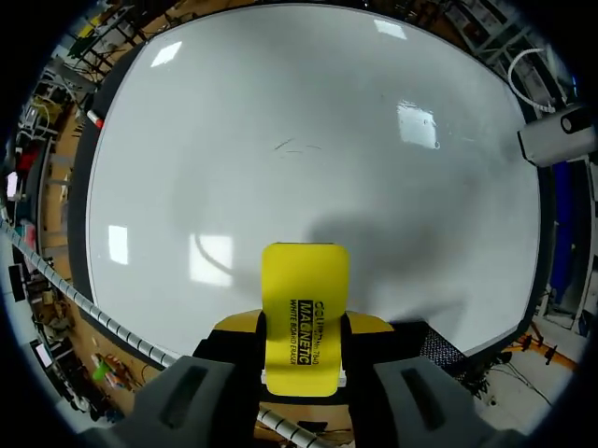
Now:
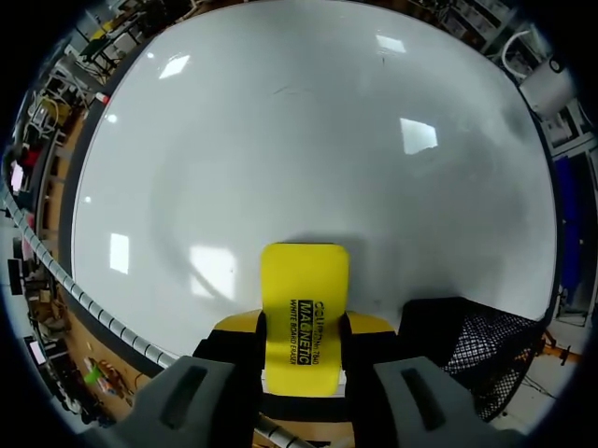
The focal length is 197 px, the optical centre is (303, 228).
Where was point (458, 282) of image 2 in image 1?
[422, 310]
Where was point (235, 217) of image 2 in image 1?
[249, 269]
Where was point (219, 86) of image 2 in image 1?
[217, 134]
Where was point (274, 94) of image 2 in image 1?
[272, 151]
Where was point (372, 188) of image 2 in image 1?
[356, 246]
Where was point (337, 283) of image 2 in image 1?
moved
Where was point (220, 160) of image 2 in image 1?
[230, 220]
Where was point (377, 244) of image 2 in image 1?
[357, 288]
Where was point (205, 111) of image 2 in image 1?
[208, 164]
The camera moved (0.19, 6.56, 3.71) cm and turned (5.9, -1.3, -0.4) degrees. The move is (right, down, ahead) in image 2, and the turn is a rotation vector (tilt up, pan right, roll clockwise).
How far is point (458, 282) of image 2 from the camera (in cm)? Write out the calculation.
In image 1: (422, 310)
Lens distortion: too large to triangulate
Depth: about 13.1 cm
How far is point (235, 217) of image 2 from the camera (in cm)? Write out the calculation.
In image 1: (249, 269)
Lens distortion: small
With the camera's turn undone = (249, 269) rotated by (-5.9, 1.3, 0.4) degrees = (252, 290)
Parallax in y = 290 - 217 = 73 px
Pixels from centre = 290 - 228 = 62 px
Depth = (focal length * move down - pixels from centre * move ahead) / parallax = (197 * 6.56 - 62 * 3.71) / 73 = (1292.32 - 230.02) / 73 = 1062.3 / 73 = 14.6 cm
